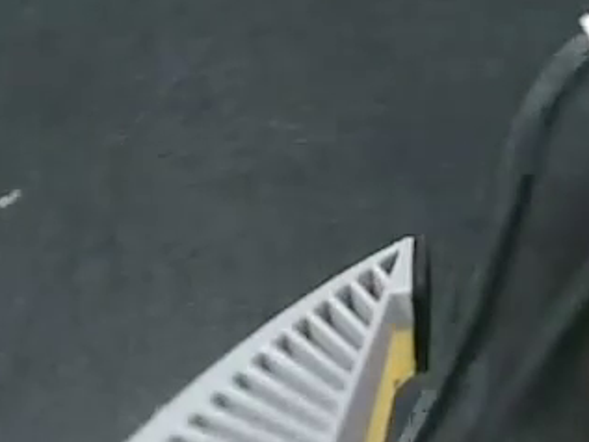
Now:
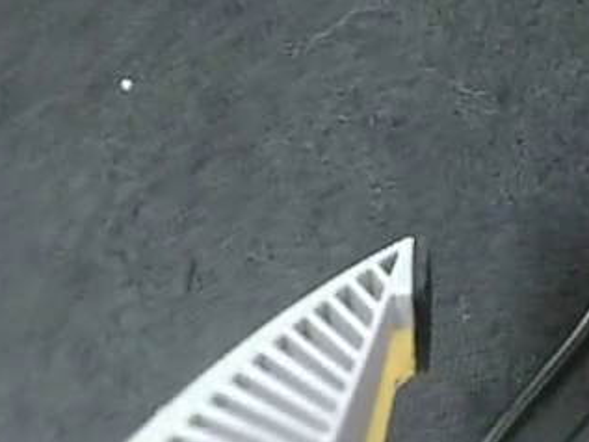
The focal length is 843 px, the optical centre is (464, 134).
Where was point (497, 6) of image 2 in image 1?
[300, 42]
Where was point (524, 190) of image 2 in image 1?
[368, 204]
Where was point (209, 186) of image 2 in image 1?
[83, 280]
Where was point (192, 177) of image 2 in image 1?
[66, 276]
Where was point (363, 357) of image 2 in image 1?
on the gripper
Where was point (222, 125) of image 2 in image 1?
[80, 221]
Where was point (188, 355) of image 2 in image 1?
[105, 439]
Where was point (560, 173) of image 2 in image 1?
[396, 180]
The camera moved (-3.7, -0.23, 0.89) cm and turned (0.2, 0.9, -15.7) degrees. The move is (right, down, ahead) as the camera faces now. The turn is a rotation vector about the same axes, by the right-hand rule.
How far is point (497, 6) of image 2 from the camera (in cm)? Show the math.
Same point in image 1: (300, 42)
Lens distortion: small
Without the rotation = (300, 42) rotated by (-0.2, -0.9, 15.7) degrees = (317, 2)
Parallax in x = 317 - 497 = -180 px
Pixels from centre = 317 - 464 = -147 px
Depth = (focal length * move right - pixels from centre * move ahead) / parallax = (843 * (-3.7) - (-147) * 0.89) / (-180) = (-3119.1 - (-130.83)) / (-180) = -2988.27 / (-180) = 16.6 cm
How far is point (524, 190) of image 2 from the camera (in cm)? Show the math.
Same point in image 1: (368, 204)
Lens distortion: small
Without the rotation = (368, 204) rotated by (-0.2, -0.9, 15.7) degrees = (339, 177)
Parallax in x = 339 - 524 = -185 px
Pixels from centre = 339 - 464 = -125 px
Depth = (focal length * move right - pixels from centre * move ahead) / parallax = (843 * (-3.7) - (-125) * 0.89) / (-185) = (-3119.1 - (-111.25)) / (-185) = -3007.85 / (-185) = 16.3 cm
